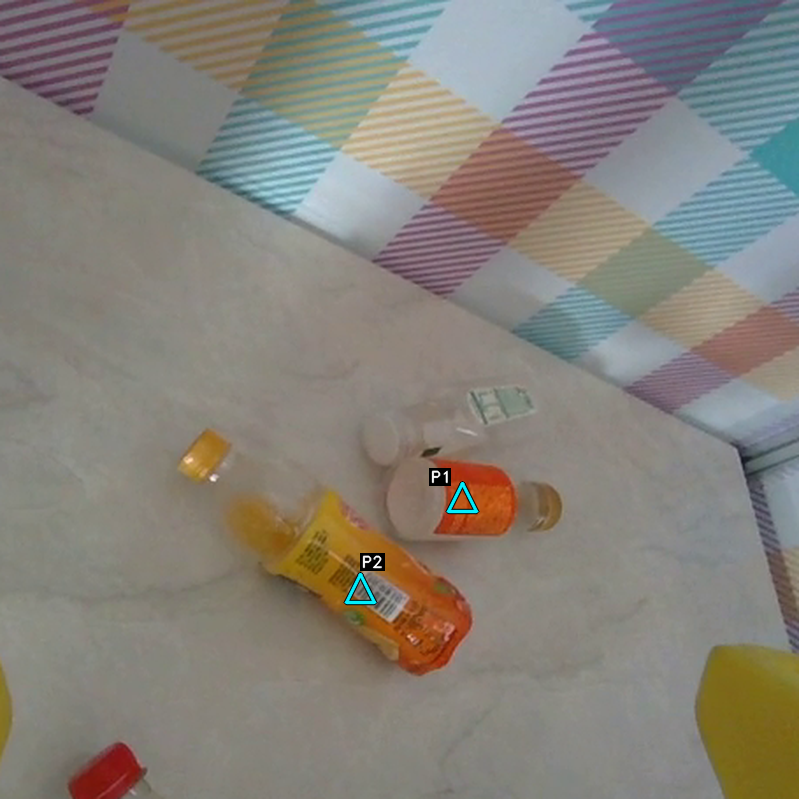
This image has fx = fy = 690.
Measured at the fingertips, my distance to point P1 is 38.8 centimetres.
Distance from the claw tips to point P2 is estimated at 32.1 centimetres.
